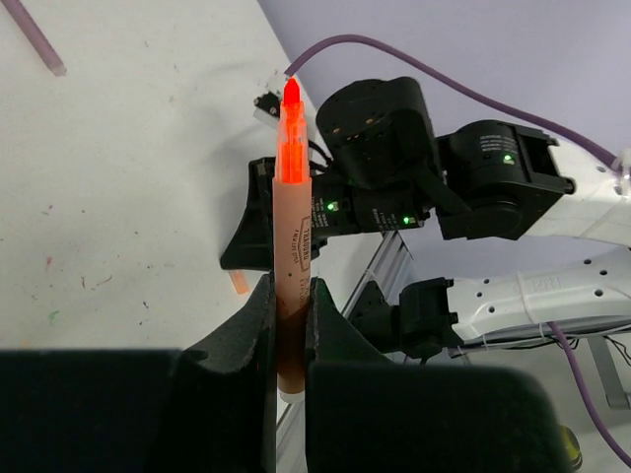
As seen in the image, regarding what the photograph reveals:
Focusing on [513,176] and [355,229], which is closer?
[513,176]

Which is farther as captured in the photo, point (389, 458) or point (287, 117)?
point (287, 117)

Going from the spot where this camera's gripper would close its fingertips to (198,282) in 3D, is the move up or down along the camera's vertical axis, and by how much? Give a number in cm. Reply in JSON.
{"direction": "down", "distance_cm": 2.4}

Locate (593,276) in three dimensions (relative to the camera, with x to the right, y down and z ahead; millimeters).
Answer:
(283, 38, 387)

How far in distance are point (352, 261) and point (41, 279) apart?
1.421 ft

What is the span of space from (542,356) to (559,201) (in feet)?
2.477

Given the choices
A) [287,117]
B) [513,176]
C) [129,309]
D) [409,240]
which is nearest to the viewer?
[287,117]

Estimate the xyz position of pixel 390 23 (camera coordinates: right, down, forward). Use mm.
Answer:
(124, -350, 619)

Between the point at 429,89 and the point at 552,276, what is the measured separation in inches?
14.79

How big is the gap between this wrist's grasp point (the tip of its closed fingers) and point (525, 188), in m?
0.188

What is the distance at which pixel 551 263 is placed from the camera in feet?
2.299

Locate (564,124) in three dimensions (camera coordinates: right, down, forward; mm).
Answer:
(385, -176, 586)

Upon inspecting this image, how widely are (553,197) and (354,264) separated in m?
0.382

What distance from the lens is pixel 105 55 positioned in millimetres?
363

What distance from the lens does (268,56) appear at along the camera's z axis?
1.982ft

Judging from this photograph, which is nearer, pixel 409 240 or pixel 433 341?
pixel 433 341

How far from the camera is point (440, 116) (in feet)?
2.142

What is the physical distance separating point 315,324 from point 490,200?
21.1 cm

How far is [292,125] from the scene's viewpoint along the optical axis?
0.101 metres

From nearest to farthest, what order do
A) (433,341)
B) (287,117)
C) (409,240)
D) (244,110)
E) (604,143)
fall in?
(287,117) < (433,341) < (244,110) < (604,143) < (409,240)

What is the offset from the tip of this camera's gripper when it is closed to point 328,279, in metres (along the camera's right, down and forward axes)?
(0.027, 0.039, 0.399)

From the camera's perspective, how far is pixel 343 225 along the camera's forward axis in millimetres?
319

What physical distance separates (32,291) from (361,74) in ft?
1.941

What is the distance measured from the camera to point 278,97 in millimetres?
331

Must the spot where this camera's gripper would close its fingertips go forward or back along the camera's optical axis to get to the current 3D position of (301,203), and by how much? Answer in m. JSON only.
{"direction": "back", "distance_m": 0.043}

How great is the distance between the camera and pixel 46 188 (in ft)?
0.940

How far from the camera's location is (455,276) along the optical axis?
78.9 centimetres
